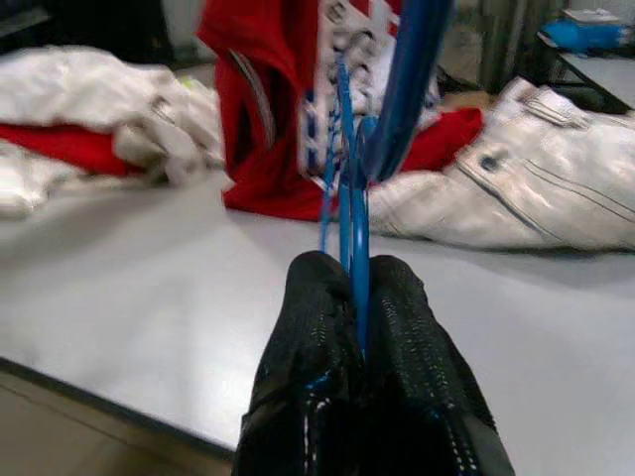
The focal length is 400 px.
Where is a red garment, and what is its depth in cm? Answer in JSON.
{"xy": [75, 146], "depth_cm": 49.4}
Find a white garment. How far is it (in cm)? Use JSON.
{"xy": [546, 180], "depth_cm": 30.3}
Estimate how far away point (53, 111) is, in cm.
48.6
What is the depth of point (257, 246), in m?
0.360
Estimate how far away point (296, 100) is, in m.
0.336
